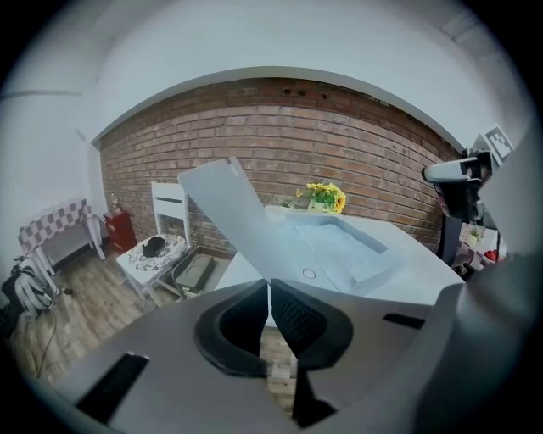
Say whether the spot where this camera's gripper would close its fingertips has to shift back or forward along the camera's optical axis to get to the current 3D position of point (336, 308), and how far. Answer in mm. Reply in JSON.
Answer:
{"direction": "back", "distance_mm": 51}

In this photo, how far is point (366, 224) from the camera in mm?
572

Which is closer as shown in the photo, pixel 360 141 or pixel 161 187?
pixel 360 141

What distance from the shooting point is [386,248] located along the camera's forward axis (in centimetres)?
25.5

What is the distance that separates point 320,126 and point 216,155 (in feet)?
1.907

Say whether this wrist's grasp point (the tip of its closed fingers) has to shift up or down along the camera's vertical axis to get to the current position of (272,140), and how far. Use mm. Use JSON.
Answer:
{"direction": "up", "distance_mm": 450}

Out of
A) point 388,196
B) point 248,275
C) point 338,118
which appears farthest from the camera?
point 388,196

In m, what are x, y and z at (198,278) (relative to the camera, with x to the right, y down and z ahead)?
(-0.372, 0.324, 0.586)

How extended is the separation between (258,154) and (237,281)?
0.613m

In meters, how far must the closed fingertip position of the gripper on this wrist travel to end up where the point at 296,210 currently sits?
0.463

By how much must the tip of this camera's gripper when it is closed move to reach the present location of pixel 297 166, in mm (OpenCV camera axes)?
(136, -317, 520)

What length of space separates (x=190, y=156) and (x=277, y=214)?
0.659 meters

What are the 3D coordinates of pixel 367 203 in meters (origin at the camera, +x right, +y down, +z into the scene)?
(0.571, -0.078, 0.637)

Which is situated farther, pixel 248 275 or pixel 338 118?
pixel 338 118

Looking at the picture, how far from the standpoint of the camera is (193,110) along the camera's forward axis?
1.887 ft

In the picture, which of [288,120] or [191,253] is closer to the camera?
[288,120]

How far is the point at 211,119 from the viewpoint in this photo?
1.932ft

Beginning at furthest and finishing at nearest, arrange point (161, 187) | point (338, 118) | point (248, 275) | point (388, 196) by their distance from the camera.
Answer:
point (161, 187) → point (388, 196) → point (338, 118) → point (248, 275)

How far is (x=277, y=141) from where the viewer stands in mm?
599

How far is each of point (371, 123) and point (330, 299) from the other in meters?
0.860

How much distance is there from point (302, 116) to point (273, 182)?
0.380 metres

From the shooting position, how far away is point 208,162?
26.79 inches

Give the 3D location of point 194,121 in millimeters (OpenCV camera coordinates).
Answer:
(-453, -579, 600)

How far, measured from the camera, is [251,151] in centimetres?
63.3

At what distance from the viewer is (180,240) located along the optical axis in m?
0.818

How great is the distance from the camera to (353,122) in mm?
504

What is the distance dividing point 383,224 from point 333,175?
0.418 m
